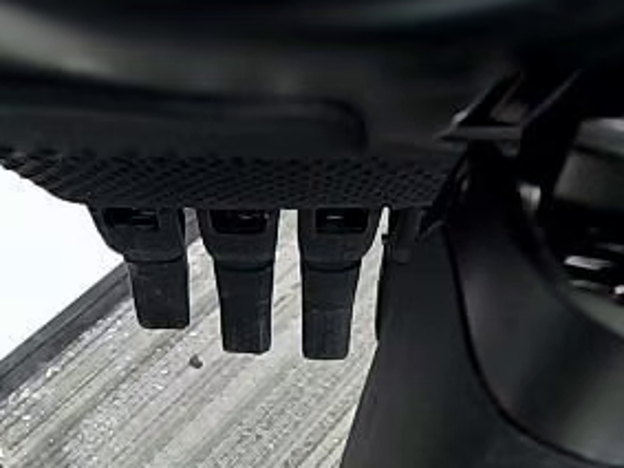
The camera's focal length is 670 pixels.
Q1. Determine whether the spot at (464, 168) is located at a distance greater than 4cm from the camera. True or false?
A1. true

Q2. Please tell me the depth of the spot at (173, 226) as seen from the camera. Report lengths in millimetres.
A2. 128mm

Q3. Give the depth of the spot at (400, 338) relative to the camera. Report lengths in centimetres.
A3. 7cm

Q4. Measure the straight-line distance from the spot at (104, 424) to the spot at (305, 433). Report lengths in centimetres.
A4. 20cm

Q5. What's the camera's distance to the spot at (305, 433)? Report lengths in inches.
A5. 26in

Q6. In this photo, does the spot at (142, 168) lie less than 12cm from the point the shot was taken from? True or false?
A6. true

